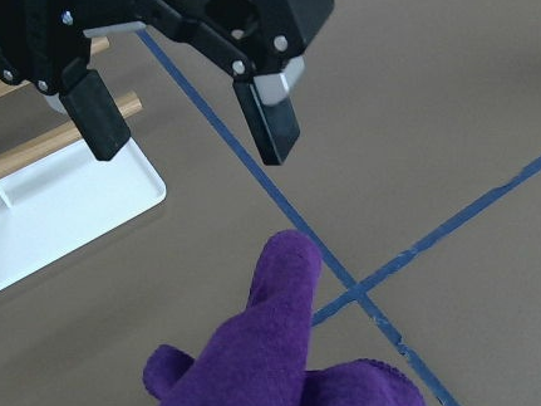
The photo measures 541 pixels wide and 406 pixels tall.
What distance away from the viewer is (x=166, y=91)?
0.56m

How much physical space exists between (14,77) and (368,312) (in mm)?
314

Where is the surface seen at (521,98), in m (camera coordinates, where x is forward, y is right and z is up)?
(0.578, 0.240, 0.100)

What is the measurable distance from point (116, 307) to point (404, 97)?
0.33 metres

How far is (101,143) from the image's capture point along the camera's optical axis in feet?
0.88

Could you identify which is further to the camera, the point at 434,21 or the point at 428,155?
the point at 434,21

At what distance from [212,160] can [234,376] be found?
39.3 cm

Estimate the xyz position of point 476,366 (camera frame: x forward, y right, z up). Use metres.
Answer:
(0.439, 0.152, -0.121)

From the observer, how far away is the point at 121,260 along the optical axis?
0.47m

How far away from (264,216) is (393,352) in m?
0.15

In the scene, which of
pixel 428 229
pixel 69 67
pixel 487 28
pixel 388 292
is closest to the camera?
pixel 69 67

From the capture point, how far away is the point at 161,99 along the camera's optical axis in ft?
1.83

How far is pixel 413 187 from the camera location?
0.52 m

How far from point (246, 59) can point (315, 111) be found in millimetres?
353

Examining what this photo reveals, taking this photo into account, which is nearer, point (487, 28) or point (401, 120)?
point (401, 120)

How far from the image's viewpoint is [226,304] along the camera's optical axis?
45.4 centimetres

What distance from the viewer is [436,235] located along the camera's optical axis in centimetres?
49.5

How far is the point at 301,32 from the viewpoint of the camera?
0.657 ft

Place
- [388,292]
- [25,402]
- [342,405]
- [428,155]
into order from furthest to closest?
[428,155] > [388,292] > [25,402] > [342,405]

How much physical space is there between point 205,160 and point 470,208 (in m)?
0.23

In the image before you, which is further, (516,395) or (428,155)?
(428,155)

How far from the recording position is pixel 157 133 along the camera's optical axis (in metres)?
0.54

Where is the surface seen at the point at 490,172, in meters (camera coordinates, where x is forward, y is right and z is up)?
(0.530, 0.194, 0.027)
